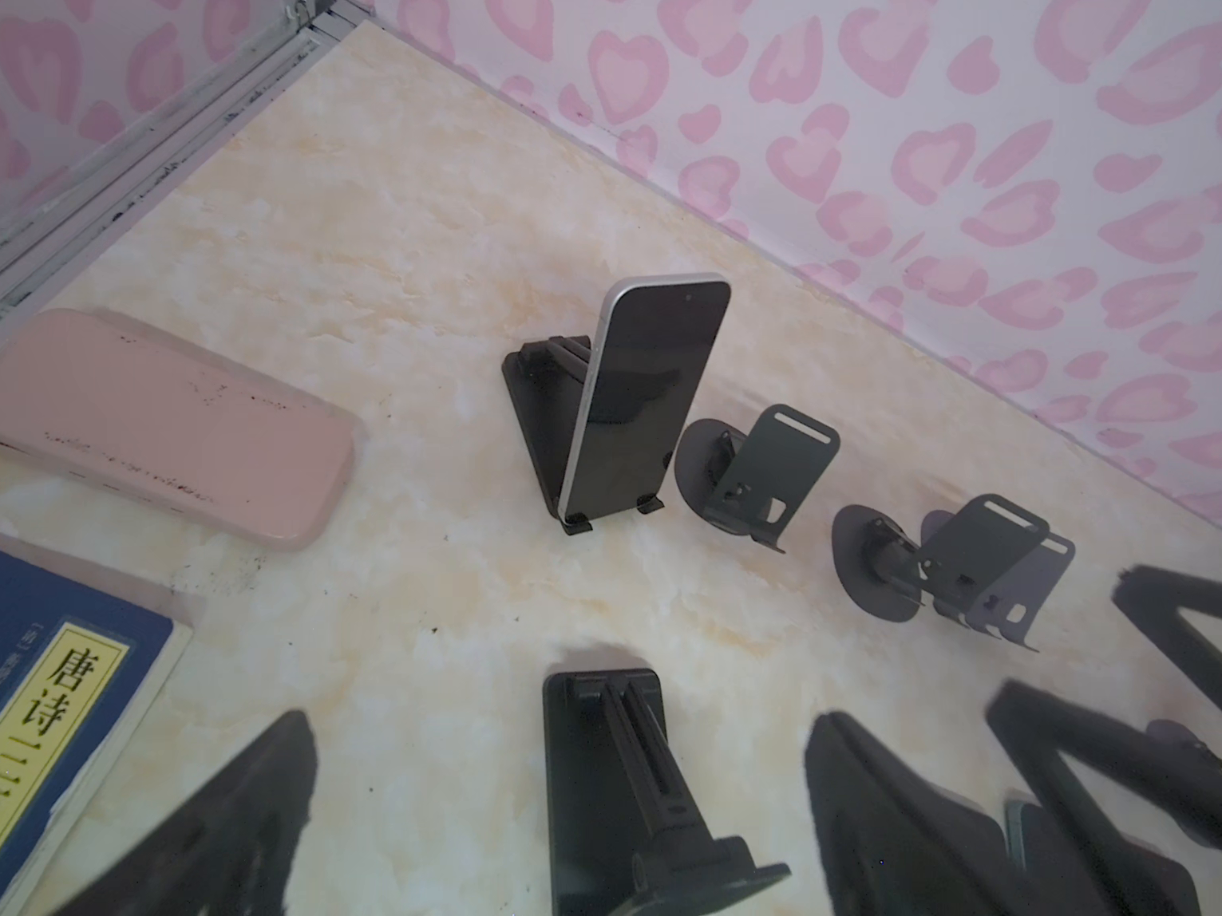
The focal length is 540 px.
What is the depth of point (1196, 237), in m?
0.434
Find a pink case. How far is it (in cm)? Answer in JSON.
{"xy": [120, 408], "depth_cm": 25.8}
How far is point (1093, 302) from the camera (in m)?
0.495
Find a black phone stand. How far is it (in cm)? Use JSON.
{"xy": [737, 475], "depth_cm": 34.5}
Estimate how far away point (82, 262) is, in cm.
31.5
